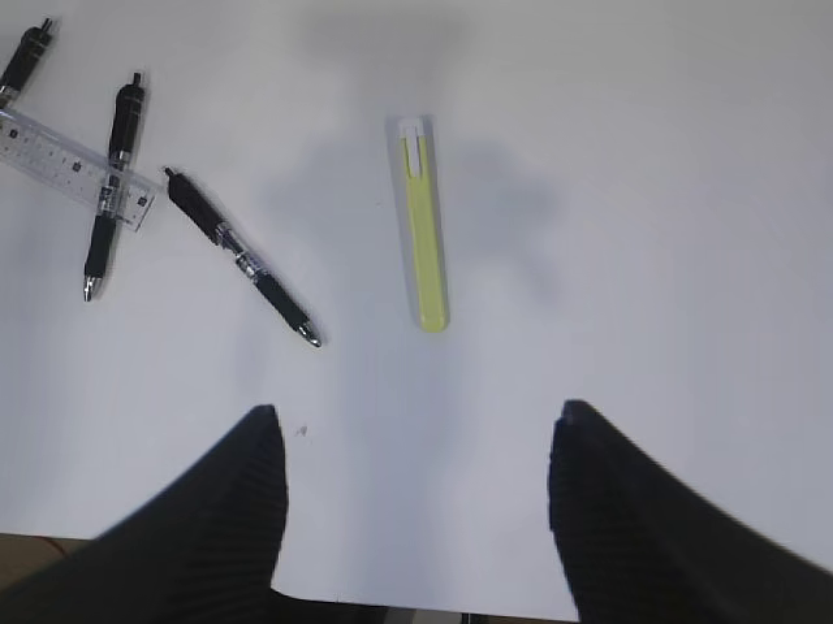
Input: How far ahead, along the approach direction, is the black pen located at (184, 194) from the gripper fingers (cm)? Roughly is fine. Write numbers in words.
Output: twenty-nine centimetres
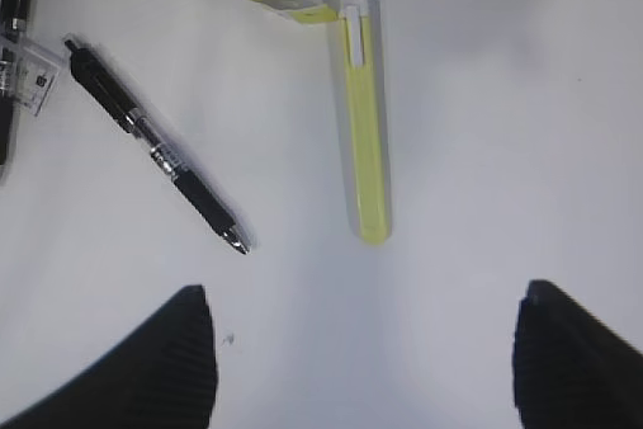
Input: How far ahead, along the approach direction, is the black pen located at (89, 72) from the gripper fingers (cm)? Roughly is fine. Write numbers in words.
Output: twenty-three centimetres
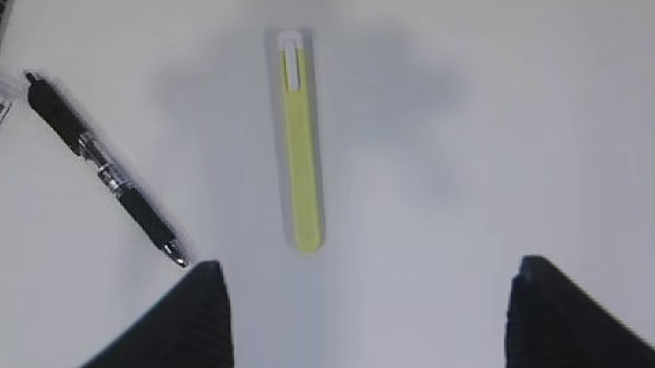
Input: How far ahead, along the approach direction, is the black pen located at (45, 98) from the gripper fingers (cm)? Roughly is fine. Write numbers in words.
Output: twenty-seven centimetres
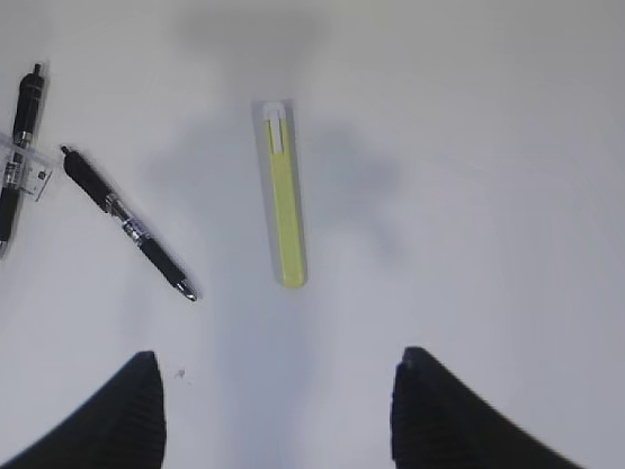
Input: How far ahead, along the approach direction, is the black pen located at (78, 168) from the gripper fingers (cm)? Roughly is fine. Write numbers in words.
Output: twenty-nine centimetres
